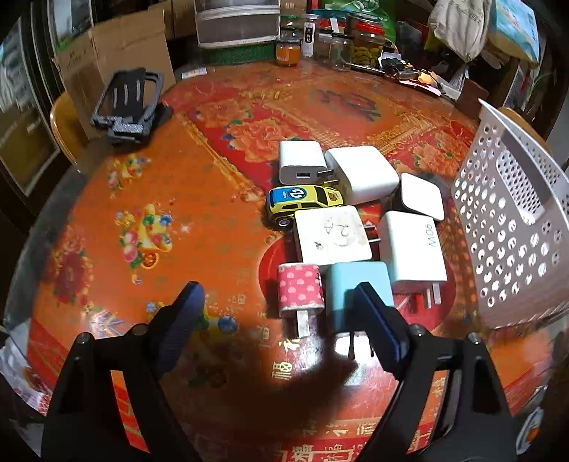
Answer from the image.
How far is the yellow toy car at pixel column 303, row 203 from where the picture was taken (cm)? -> 17.1 cm
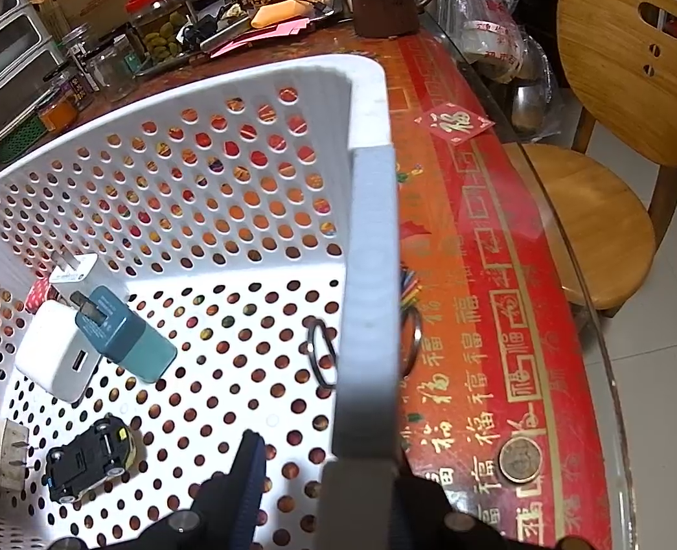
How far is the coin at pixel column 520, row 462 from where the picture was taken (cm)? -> 15.7 cm
